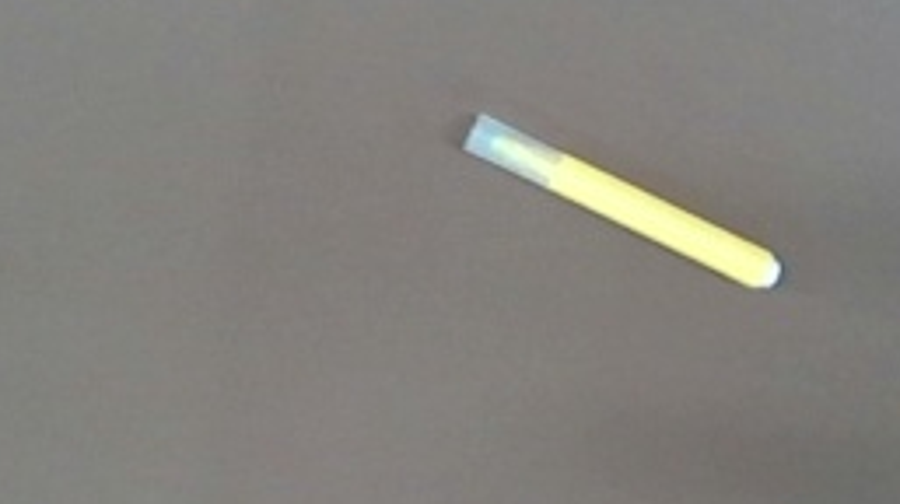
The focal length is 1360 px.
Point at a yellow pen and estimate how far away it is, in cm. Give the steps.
Position in the image: (621, 201)
Endpoints: (468, 129), (780, 280)
Size in pixels = sqrt((780 - 468)^2 + (280 - 129)^2) = 347 px
Real size ≈ 13.7 cm
Depth = focal length * real size / size in pixels = 1360 * 13.7 / 347 = 53.7 cm
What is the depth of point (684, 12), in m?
0.506
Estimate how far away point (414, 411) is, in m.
0.561
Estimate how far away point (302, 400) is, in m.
0.560
